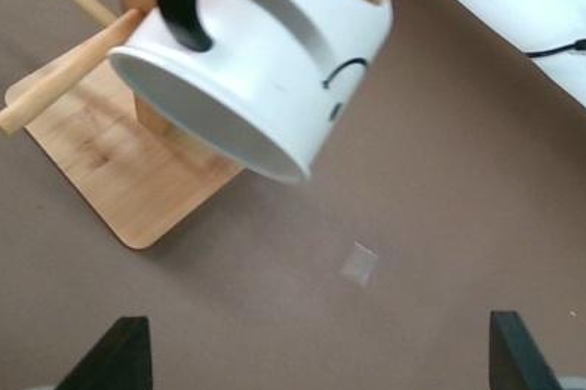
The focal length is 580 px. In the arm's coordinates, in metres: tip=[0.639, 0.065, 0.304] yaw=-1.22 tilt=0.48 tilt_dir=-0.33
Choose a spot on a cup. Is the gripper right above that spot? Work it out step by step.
Cup: at (258, 65)
Where the gripper would land: (224, 297)
Error right in the image ≈ -0.017 m (measured parallel to the ground, though from here the point appears right of the landing spot)
Error up in the image ≈ 0.087 m
Image right, in the arm's axes = (cos(yaw), sin(yaw)) = (cos(-1.22), sin(-1.22)) = (0.344, -0.939)
Image up, in the arm's axes = (-sin(yaw), cos(yaw)) = (0.939, 0.344)
Move = error right × image right + error up × image up = -0.017 × (0.344, -0.939) + 0.087 × (0.939, 0.344) = (0.076, 0.046) m
New position = tip + move = (0.639, 0.065) + (0.076, 0.046) = (0.715, 0.111) m
Distance to move = √(0.076² + 0.046²) = 0.089 m
Lined up (within 0.02 m)? 0.089 ≥ 0.02, so no
